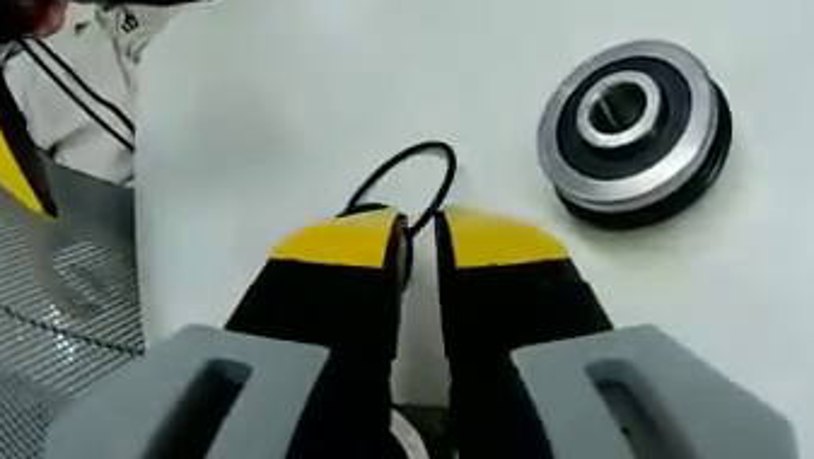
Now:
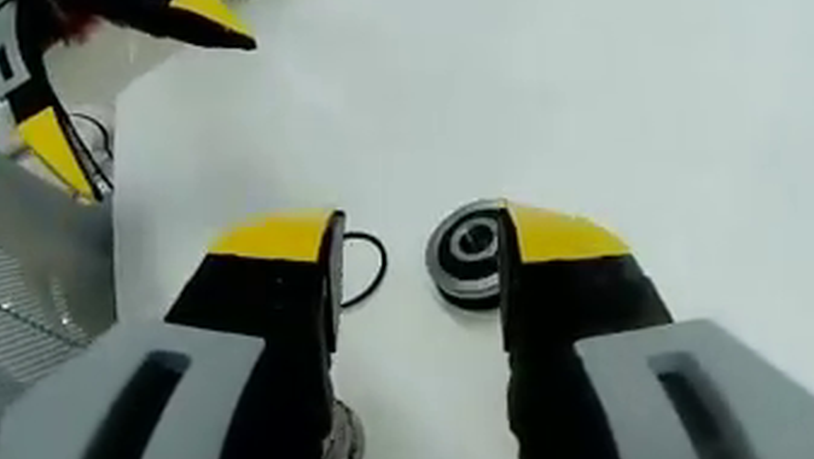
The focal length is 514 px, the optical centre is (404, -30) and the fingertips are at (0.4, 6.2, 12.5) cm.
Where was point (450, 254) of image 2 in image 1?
[577, 135]
